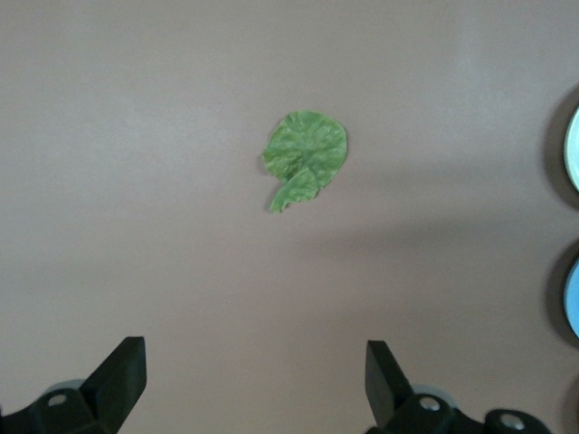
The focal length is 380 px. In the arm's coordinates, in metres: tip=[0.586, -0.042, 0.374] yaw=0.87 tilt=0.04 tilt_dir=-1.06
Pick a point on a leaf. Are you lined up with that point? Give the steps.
Leaf: at (306, 150)
Spot straight below the gripper: (277, 227)
Error right in the image: about 0.043 m
Error up in the image: about 0.107 m
Image right, in the arm's axes = (cos(yaw), sin(yaw)) = (cos(0.87), sin(0.87)) = (0.645, 0.764)
Image up, in the arm's axes = (-sin(yaw), cos(yaw)) = (-0.764, 0.645)
Move = error right * image right + error up * image up = 0.043 * (0.645, 0.764) + 0.107 * (-0.764, 0.645) = (-0.054, 0.102) m
New position = tip + move = (0.586, -0.042) + (-0.054, 0.102) = (0.532, 0.060) m
Distance to move = sqrt((-0.054)^2 + 0.102^2) = 0.115 m
Lined up (within 0.02 m)? 0.115 >= 0.02, so no
